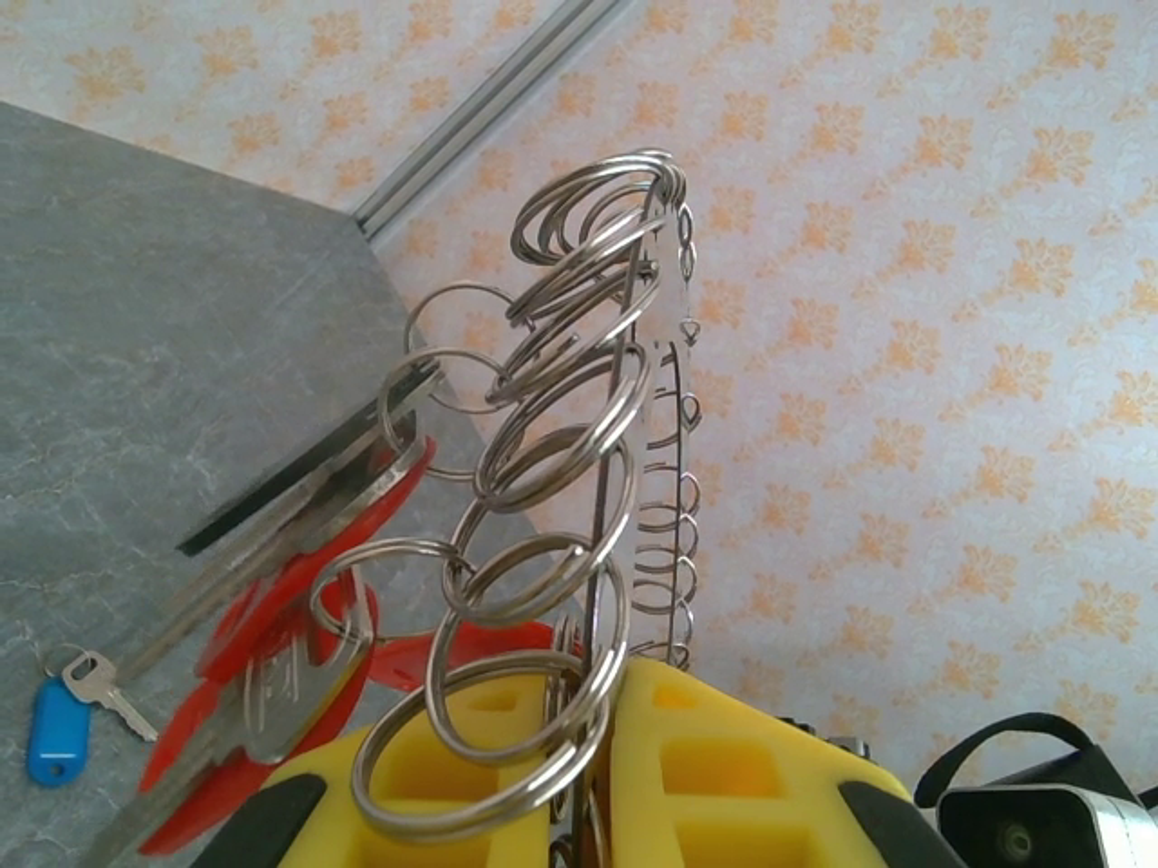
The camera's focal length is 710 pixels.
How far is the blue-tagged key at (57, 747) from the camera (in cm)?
29.3
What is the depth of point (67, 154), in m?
0.515
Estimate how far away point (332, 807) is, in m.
0.060
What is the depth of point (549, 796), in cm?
6.1
